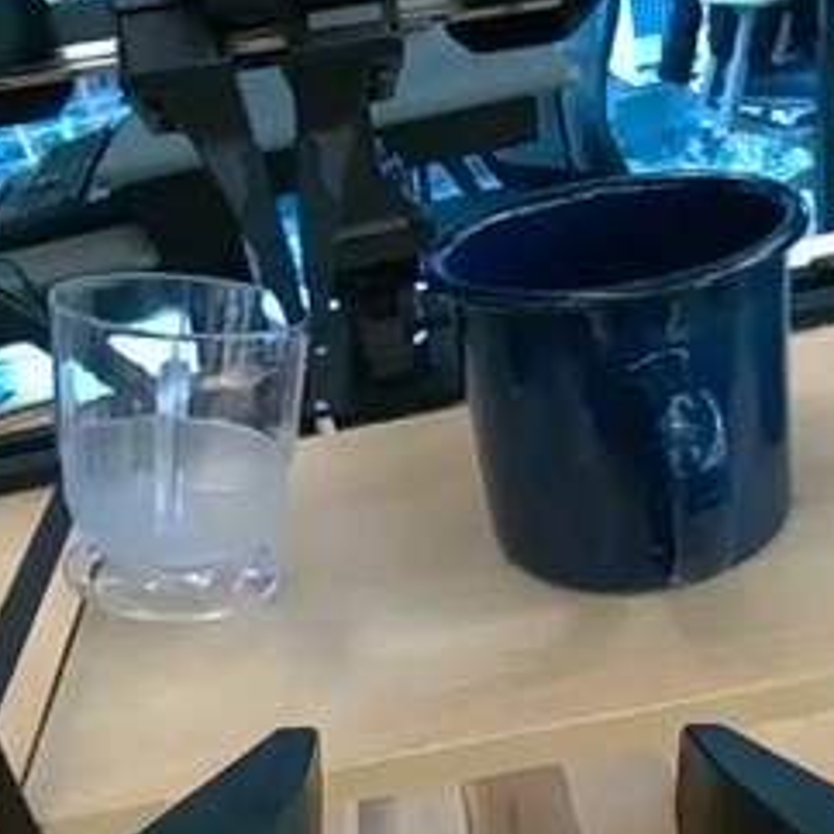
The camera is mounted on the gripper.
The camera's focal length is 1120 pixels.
Input: Please work out how wide the glossy black handled mug at <587, 435> is. Answer in inches. Leave out the unit.
Output: 3.2
Input: Depth estimate for the glossy black handled mug at <587, 435>, please. Answer in inches. Leave out the unit.
Output: 11.1
